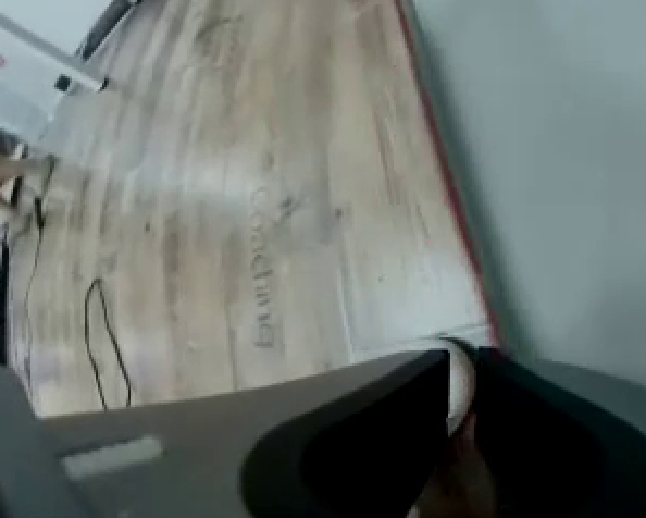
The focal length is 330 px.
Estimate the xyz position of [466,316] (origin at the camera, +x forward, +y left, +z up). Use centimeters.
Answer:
(28.9, -12.8, -5.8)

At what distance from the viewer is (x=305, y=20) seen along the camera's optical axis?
0.493 meters

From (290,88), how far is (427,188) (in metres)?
0.290

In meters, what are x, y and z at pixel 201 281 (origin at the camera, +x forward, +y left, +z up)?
(0.543, 0.187, -0.037)

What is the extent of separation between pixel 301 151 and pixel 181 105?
41.1cm

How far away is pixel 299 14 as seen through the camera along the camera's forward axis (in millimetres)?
509

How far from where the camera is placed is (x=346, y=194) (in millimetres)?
387

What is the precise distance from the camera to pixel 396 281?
337 mm

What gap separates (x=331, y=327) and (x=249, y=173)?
0.261m

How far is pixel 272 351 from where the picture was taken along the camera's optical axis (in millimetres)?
435

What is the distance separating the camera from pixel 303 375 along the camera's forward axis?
0.405 m

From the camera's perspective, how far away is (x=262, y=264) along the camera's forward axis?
46.0 cm

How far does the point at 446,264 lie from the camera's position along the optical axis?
0.305 m

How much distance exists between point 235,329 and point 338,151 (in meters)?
0.274

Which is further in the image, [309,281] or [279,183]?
[279,183]

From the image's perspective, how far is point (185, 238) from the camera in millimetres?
587

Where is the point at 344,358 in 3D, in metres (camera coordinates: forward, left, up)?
(0.369, -0.020, -0.107)

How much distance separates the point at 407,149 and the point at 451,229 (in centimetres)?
10.8

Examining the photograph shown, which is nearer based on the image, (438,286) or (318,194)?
(438,286)

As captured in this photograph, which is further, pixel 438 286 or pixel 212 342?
pixel 212 342

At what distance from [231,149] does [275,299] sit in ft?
0.846

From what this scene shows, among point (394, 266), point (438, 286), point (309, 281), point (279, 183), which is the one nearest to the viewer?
point (438, 286)

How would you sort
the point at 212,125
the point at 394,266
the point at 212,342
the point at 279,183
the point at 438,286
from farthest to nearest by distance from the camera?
the point at 212,125
the point at 212,342
the point at 279,183
the point at 394,266
the point at 438,286
